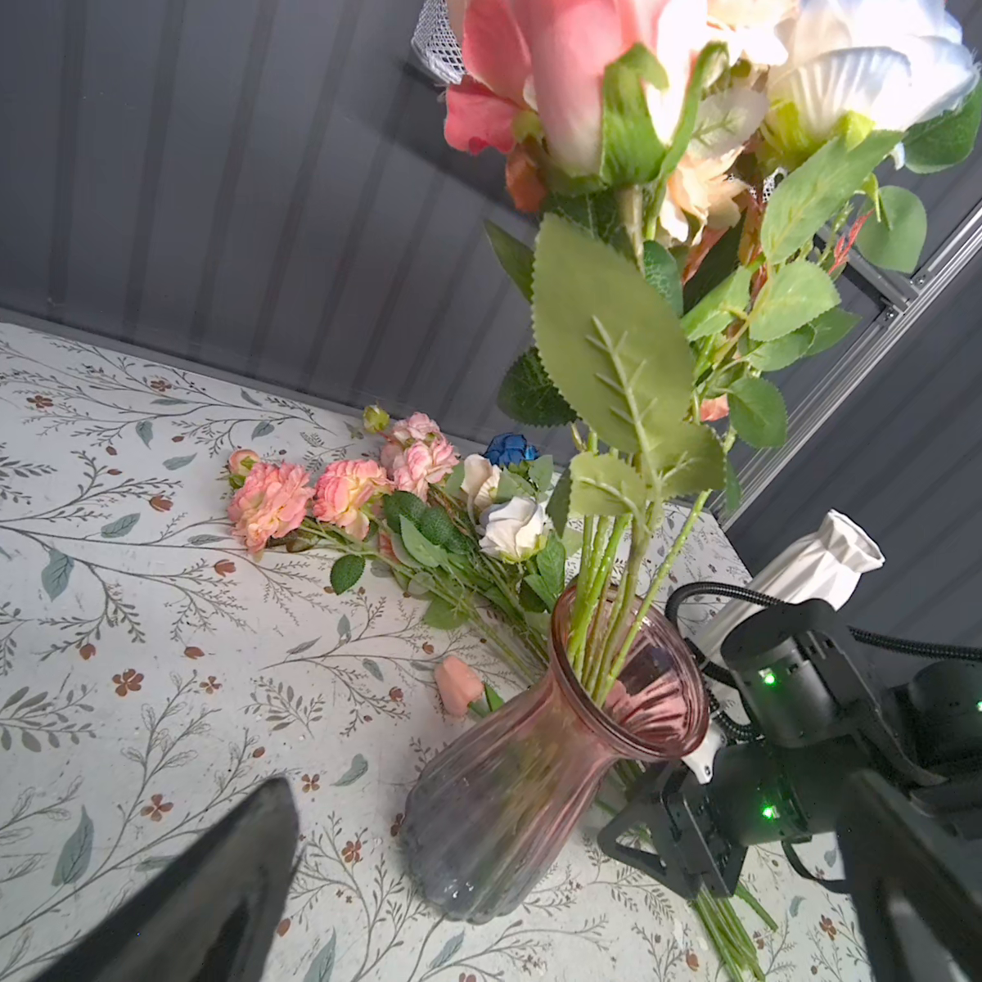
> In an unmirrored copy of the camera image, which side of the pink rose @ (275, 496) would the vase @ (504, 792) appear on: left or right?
Right.
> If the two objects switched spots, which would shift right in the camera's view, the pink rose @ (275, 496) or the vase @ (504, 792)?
The pink rose.
